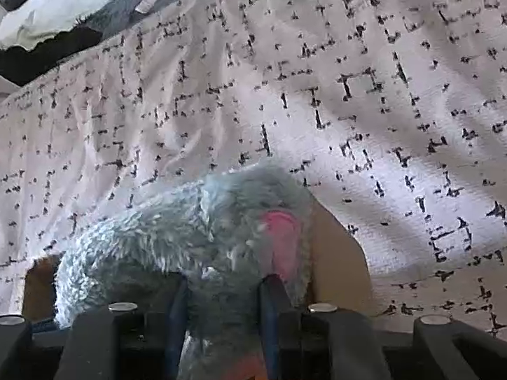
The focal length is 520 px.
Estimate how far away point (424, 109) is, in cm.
32.4
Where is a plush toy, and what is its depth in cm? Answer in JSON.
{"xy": [235, 229], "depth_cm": 14.5}
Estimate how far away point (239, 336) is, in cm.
13.8
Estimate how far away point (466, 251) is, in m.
0.260
